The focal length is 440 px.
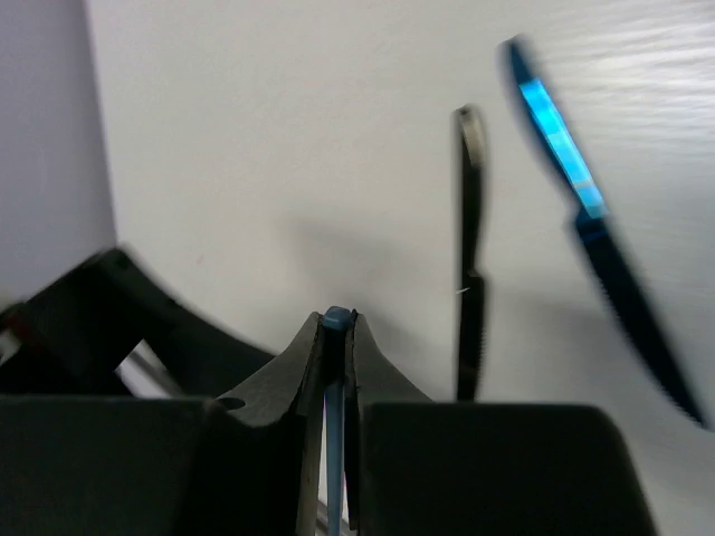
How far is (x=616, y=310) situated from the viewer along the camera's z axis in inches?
8.82

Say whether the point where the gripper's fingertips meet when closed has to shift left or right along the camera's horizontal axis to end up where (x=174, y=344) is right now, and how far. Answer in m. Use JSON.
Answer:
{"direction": "left", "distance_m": 0.088}

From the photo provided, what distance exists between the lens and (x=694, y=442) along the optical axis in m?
0.213

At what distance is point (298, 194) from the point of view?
36.8 cm

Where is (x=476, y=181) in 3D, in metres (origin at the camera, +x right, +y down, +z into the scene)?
(0.071, -0.056, 0.260)

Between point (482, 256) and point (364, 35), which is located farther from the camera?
point (364, 35)

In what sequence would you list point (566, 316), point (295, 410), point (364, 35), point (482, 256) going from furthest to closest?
point (364, 35) → point (482, 256) → point (566, 316) → point (295, 410)

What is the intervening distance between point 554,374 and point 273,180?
0.889 feet

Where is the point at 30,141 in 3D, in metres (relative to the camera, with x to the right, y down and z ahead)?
(-0.451, -0.184, 0.596)

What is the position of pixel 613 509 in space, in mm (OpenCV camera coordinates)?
(17, 16, 29)

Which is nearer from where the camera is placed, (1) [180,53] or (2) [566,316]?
(2) [566,316]

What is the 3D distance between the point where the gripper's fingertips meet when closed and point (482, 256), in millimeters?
147

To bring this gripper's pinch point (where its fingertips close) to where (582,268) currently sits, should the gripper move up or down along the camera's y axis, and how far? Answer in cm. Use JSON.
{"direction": "up", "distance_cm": 2.0}

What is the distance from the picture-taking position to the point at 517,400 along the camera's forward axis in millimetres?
272

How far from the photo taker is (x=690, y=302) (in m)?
0.203

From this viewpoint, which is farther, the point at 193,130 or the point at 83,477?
the point at 193,130

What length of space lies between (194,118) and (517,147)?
1.122ft

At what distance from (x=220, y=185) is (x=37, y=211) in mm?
369

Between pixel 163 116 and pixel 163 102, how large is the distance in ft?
0.051

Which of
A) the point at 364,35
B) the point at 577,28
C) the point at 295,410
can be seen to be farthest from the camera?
the point at 364,35

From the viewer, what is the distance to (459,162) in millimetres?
265

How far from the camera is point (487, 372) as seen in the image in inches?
11.13

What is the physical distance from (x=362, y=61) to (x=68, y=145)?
0.540 metres

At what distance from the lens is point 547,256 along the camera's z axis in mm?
242

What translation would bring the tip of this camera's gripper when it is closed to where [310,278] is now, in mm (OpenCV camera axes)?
(-35, -13, 231)

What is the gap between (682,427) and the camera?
0.216m

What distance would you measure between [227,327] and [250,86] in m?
0.258
